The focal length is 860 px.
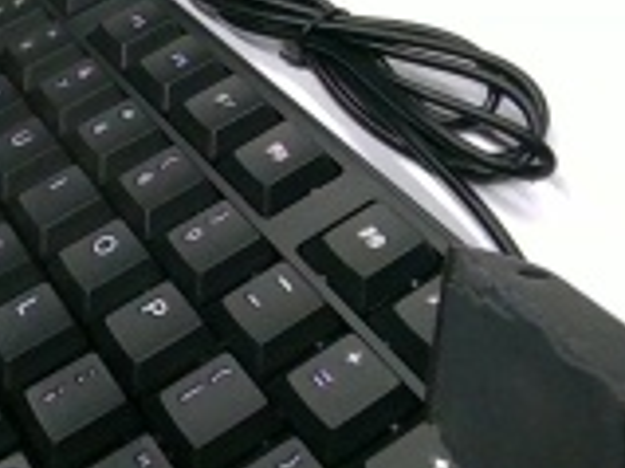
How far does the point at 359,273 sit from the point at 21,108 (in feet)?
0.29

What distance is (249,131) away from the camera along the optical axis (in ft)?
0.60

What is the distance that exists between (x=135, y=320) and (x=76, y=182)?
0.123 feet

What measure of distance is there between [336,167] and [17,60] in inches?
3.24

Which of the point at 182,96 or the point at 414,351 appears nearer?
the point at 414,351

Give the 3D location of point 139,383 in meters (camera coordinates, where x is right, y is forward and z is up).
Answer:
(-0.030, 0.145, -0.026)

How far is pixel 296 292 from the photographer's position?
0.15m

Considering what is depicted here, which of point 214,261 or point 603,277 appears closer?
point 214,261

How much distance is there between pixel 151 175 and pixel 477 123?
78 mm

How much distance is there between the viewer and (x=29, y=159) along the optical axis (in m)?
0.18

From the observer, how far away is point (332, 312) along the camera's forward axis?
15.2 centimetres

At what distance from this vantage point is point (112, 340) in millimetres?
148

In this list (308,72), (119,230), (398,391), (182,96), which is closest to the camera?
(398,391)

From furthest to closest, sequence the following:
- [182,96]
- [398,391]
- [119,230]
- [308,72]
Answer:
[308,72]
[182,96]
[119,230]
[398,391]

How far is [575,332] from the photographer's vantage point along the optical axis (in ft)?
0.27

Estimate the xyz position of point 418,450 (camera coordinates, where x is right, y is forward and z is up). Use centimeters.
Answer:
(1.5, 13.5, -3.3)

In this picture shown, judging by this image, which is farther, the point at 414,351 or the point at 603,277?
the point at 603,277

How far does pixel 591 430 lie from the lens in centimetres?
7.7

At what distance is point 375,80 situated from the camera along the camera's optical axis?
0.20 metres

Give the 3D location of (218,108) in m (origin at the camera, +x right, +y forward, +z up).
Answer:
(-0.020, 0.182, 0.027)

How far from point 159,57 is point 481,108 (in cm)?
7.2

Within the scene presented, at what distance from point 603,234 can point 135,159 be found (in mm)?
95

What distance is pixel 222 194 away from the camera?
17.2 centimetres
